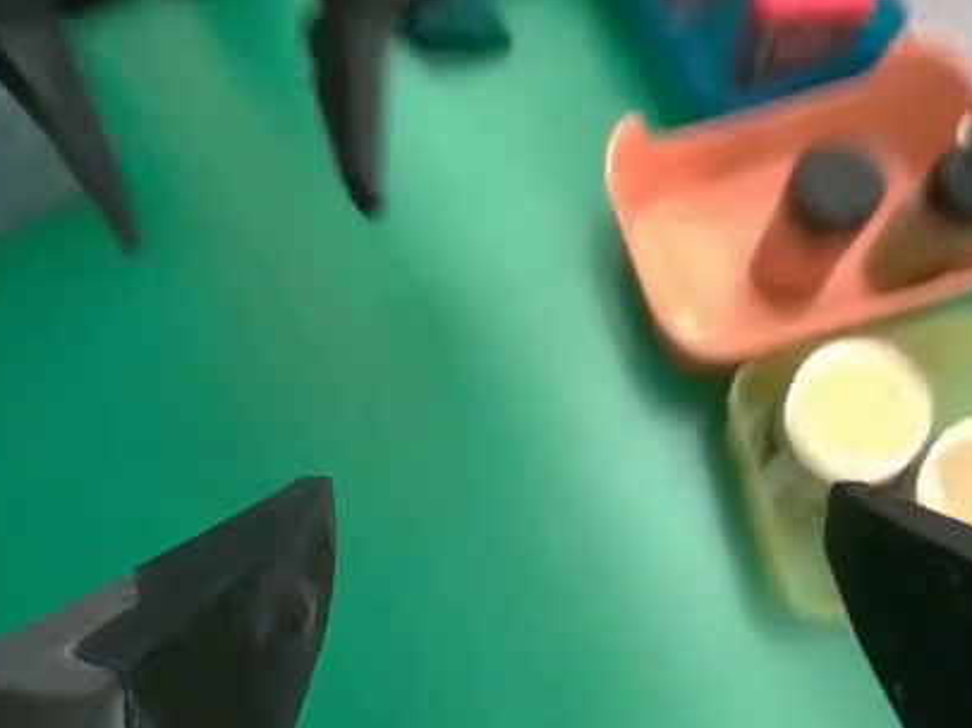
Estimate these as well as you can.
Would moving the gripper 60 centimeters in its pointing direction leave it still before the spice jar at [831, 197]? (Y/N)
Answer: N.
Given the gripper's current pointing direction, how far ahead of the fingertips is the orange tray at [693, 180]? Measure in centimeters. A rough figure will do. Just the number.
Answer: 39
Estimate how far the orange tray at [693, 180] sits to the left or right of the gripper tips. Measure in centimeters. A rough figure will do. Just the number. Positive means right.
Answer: 10
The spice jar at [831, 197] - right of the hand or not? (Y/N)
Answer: Y.
